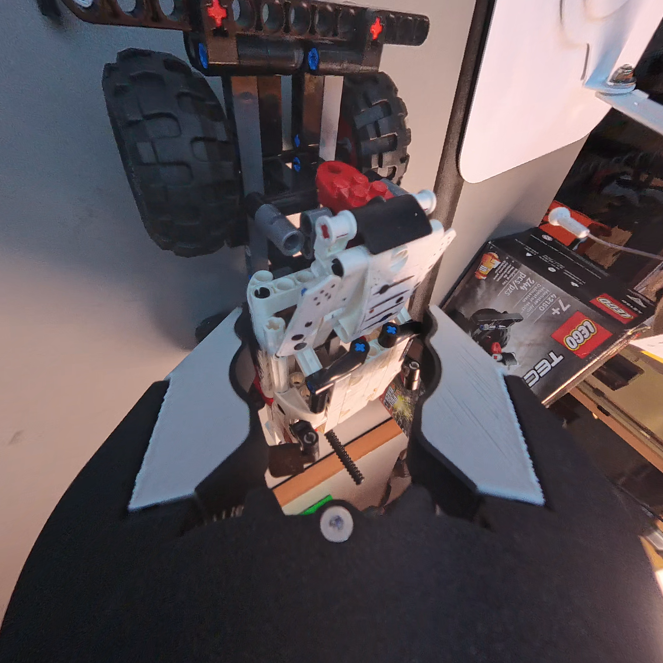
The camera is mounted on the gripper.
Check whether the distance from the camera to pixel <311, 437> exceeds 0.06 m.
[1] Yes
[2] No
1
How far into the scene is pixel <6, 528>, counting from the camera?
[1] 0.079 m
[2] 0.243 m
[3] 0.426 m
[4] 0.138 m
2
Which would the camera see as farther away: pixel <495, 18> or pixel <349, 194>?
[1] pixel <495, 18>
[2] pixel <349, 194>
1
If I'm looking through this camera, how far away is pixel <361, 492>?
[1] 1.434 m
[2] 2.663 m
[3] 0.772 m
3
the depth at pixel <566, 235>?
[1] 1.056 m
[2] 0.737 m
2
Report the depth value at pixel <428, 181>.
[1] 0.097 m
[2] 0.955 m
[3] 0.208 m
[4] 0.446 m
3
